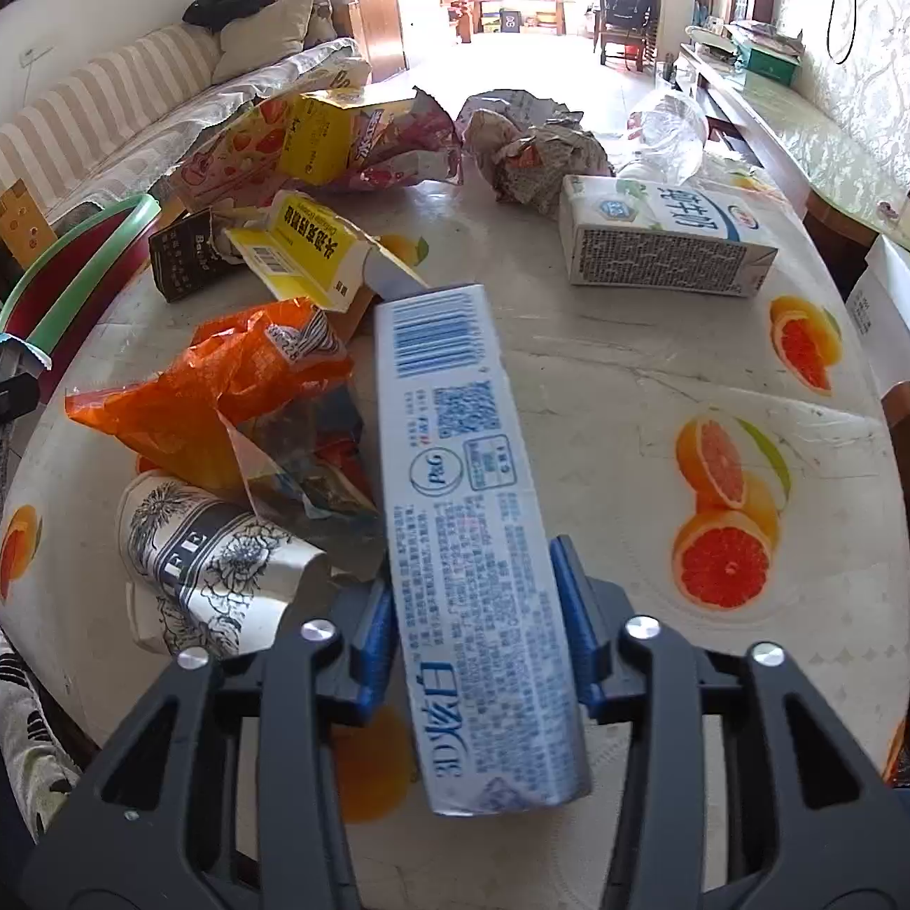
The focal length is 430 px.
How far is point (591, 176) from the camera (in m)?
0.191
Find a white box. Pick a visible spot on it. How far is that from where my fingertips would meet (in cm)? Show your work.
Where the fingertips would meet: at (484, 557), depth ≈ 12.9 cm
White box: at (485, 652), depth ≈ 8.2 cm
Ahead = object depth − fingertip depth = 8.2 − 12.9 = -4.7 cm
Right of the fingertips ≈ 0.0 cm
Down from the fingertips ≈ 0.8 cm
Distance = √(ahead² + right² + down²) = √((-4.7)² + 0.0² + 0.8²) = 4.8 cm
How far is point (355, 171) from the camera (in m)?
0.229
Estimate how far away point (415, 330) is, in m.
0.128
